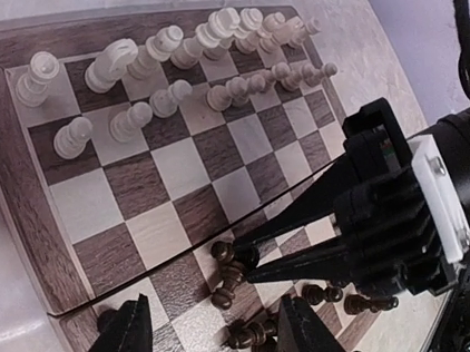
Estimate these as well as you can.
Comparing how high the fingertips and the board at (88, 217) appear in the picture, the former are lower.
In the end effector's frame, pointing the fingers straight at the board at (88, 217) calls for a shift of 60 mm left and 35 mm down.
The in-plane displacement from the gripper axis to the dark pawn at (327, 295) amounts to 83 mm right and 134 mm down.
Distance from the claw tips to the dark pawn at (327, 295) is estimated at 192 mm.
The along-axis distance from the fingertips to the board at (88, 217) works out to 81 mm.
